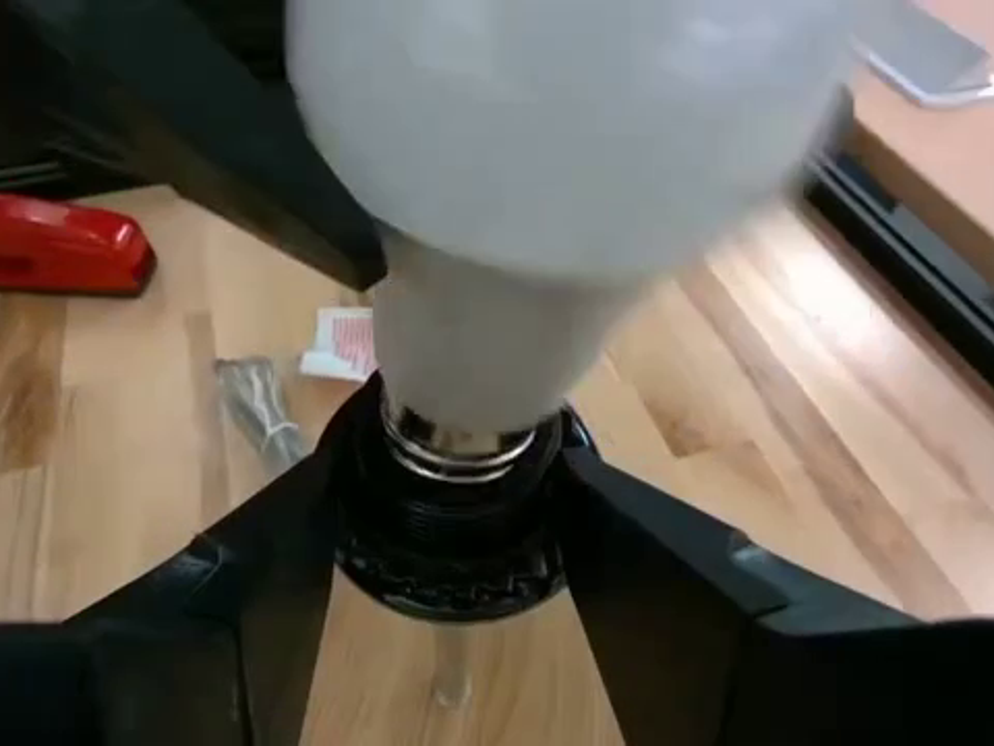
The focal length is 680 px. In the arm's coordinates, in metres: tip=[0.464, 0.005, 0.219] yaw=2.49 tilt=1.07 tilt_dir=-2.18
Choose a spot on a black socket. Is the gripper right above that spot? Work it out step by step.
Black socket: pixel (452, 527)
Where the gripper would land: (468, 479)
Error right in the image ≈ -0.003 m
Error up in the image ≈ -0.008 m
Image right, in the arm's axes = (cos(yaw), sin(yaw)) = (cos(2.49), sin(2.49)) = (-0.795, 0.606)
Image up, in the arm's axes = (-sin(yaw), cos(yaw)) = (-0.606, -0.795)
Move = error right × image right + error up × image up = -0.003 × (-0.795, 0.606) + (-0.008) × (-0.606, -0.795) = (0.007, 0.005) m
New position = tip + move = (0.464, 0.005) + (0.007, 0.005) = (0.471, 0.010) m
Distance to move = √(0.007² + 0.005²) = 0.009 m
Lined up (within 0.02 m)? 0.009 < 0.02, so yes
